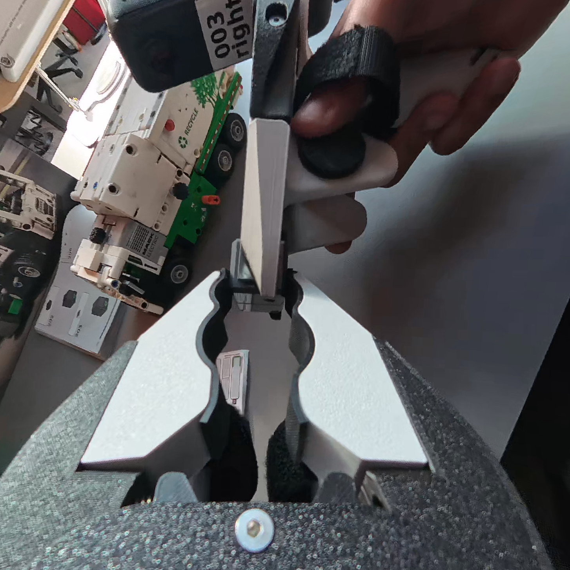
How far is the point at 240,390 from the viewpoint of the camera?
226 mm

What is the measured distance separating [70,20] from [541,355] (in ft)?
14.802

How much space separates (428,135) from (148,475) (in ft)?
0.599

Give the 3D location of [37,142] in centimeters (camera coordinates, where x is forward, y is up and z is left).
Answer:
(301.8, 136.9, 243.1)

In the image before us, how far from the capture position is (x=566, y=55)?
0.208 m

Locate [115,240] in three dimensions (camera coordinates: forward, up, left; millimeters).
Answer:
(242, 34, 135)

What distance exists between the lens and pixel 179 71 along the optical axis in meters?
0.193

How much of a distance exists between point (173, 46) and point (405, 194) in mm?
163

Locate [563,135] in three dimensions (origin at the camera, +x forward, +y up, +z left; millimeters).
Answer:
(193, 79, -150)

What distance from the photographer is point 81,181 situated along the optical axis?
0.250 meters

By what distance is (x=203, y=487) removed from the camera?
0.638 ft

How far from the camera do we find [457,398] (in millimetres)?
169

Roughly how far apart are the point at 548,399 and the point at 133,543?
0.187 m

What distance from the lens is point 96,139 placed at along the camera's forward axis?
0.503m

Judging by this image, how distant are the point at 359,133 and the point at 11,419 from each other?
0.508 meters

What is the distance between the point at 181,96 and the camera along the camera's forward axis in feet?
0.833

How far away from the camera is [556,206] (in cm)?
18.2

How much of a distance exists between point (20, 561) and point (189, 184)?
0.268 meters
